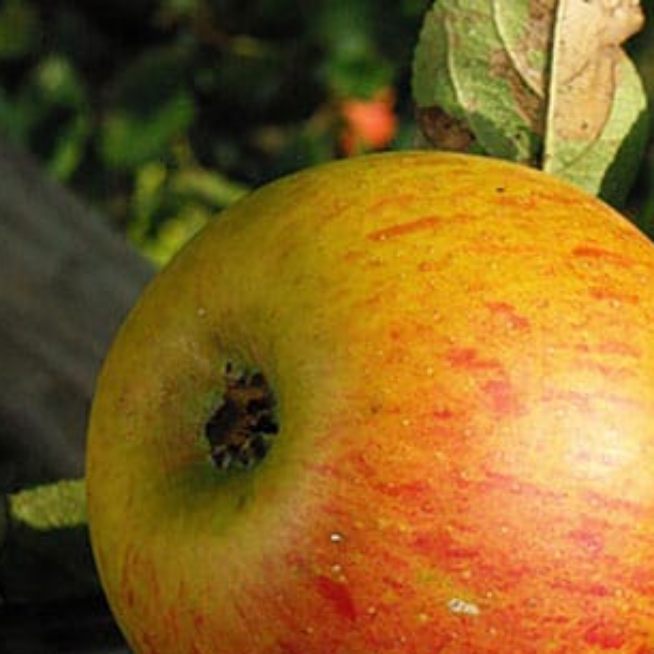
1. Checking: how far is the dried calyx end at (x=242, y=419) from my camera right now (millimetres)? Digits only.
292
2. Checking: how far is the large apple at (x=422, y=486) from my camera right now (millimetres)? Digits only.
275
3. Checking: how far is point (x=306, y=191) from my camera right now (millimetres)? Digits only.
294
